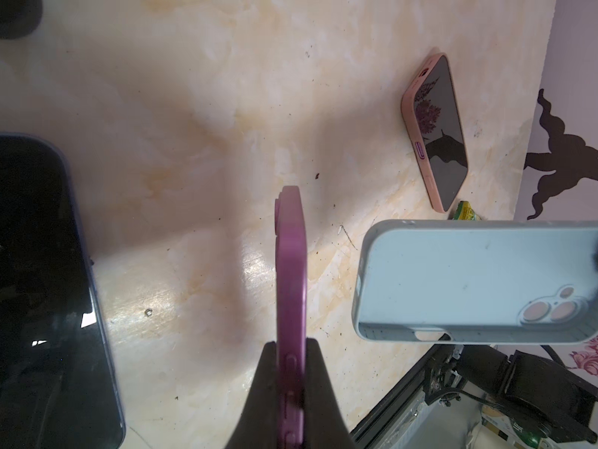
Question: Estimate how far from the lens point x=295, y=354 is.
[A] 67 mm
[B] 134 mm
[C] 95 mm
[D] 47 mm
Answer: [A] 67 mm

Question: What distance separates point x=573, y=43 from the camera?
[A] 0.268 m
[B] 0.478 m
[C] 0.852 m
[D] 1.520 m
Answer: [B] 0.478 m

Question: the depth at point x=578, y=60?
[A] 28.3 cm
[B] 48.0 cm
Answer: [B] 48.0 cm

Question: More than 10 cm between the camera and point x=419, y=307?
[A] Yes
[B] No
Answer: [A] Yes

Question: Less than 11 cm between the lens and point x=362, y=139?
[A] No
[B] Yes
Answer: [A] No

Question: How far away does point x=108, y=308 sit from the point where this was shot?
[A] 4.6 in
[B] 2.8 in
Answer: [A] 4.6 in

